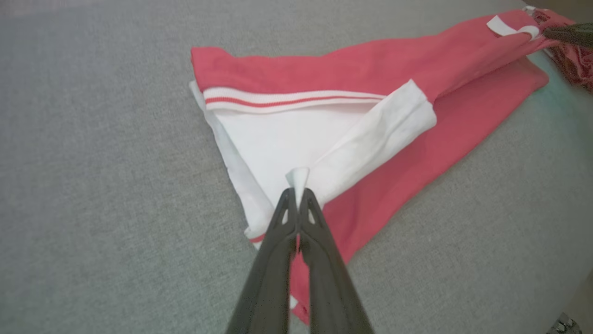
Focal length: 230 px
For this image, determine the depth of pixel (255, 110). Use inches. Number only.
6.2
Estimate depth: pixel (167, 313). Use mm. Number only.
125
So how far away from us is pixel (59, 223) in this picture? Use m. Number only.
0.129
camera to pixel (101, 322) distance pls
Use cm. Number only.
11.8
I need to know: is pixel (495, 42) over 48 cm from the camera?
no
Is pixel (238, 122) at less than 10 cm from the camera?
no
